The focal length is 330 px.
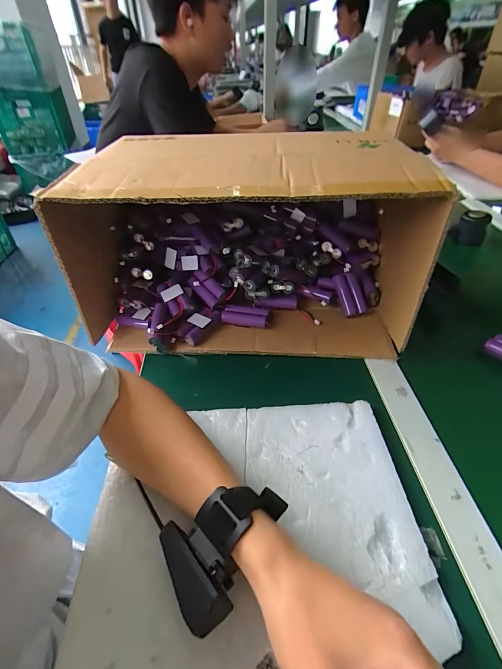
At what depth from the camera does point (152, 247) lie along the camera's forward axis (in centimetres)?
52.5

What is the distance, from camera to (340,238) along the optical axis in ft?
1.670

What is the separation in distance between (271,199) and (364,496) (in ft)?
0.949

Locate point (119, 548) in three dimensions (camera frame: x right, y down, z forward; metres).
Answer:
(-0.109, 0.178, 0.273)

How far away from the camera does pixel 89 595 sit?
0.816 feet

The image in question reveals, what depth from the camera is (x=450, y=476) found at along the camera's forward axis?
32.5 centimetres

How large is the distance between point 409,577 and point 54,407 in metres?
0.304

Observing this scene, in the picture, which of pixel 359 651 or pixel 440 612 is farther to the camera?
pixel 440 612

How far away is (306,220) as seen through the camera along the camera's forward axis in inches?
21.04

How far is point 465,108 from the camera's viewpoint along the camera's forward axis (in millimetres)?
1297

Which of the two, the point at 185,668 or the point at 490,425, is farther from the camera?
the point at 490,425

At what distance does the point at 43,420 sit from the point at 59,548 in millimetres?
129

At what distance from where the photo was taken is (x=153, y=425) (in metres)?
0.288

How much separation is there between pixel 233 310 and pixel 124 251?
19.0 cm

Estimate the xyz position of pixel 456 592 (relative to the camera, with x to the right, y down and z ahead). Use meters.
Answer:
(0.160, 0.201, 0.256)

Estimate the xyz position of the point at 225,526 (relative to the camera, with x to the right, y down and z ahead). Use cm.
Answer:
(-1.8, 13.2, 22.7)

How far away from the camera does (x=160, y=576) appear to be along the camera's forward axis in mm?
254

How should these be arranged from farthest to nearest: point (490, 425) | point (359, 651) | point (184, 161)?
point (184, 161) > point (490, 425) > point (359, 651)

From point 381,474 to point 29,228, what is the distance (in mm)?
2663

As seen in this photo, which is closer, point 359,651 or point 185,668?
point 359,651

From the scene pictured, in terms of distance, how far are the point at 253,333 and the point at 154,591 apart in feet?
0.999

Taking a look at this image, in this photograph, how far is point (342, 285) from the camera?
0.513 metres

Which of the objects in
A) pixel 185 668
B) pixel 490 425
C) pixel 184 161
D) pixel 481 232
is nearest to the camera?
pixel 185 668
